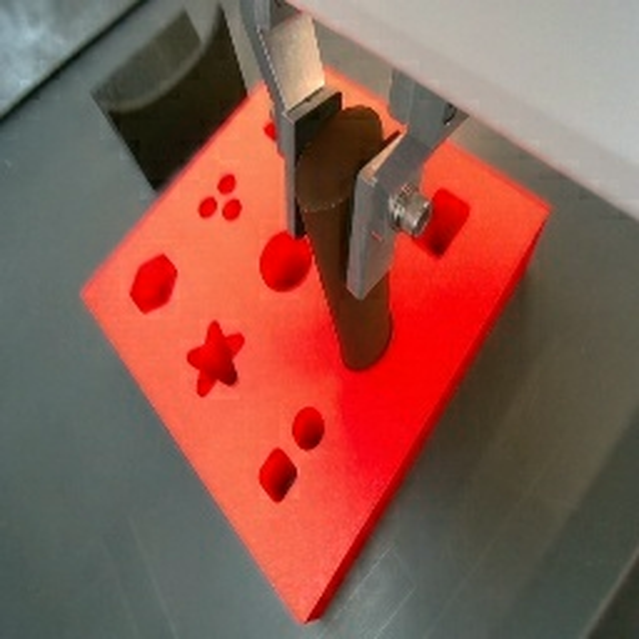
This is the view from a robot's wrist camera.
Along the camera's viewing axis, the point at 385,153 is 0.110 m out.
In this image, the depth of the point at 410,275 is roughly 0.239 m.
Relative to the camera, the point at 585,388 sits at a depth of 0.246 m.
Seen from the camera, the point at 565,385 lies at a depth of 0.249 m.
The image puts the point at 243,408 at a depth of 0.230 m.
From the lens, the point at 527,485 is about 0.233 m away.
